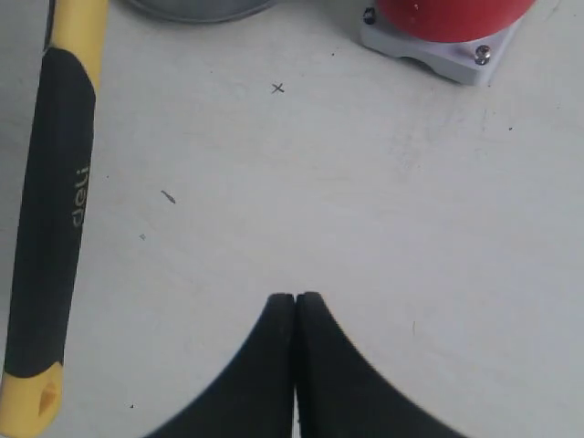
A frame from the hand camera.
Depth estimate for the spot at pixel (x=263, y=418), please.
The depth is 6.5 cm.
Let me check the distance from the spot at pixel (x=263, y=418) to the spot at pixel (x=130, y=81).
It comes to 31.4 cm.
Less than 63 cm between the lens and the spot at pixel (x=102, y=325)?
yep
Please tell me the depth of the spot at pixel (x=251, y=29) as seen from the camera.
About 31.7 cm from the camera.
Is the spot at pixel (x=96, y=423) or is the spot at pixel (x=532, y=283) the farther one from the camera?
The spot at pixel (x=96, y=423) is more distant.
